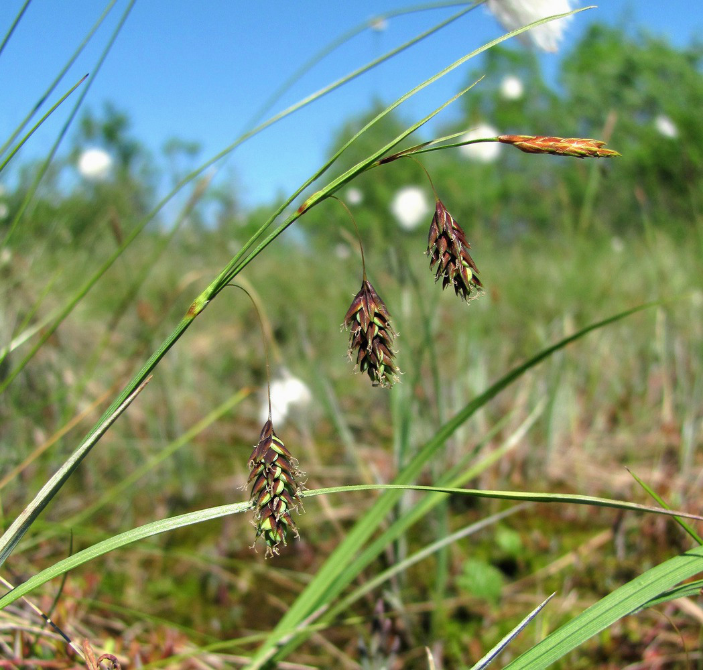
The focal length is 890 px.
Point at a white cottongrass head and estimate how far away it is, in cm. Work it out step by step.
Pixel: (284, 397)
Edge pixels: (261, 422), (300, 379)
Size in the image = √((300 − 261)² + (422 − 379)²) = 58 px
Physical size ≈ 2.8 cm
Distance from the camera = focal length × physical size ÷ size in the image = 890 × 2.8 ÷ 58 = 43.0 cm
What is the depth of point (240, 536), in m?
0.386
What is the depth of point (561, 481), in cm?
39.9
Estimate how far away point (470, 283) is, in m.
0.167
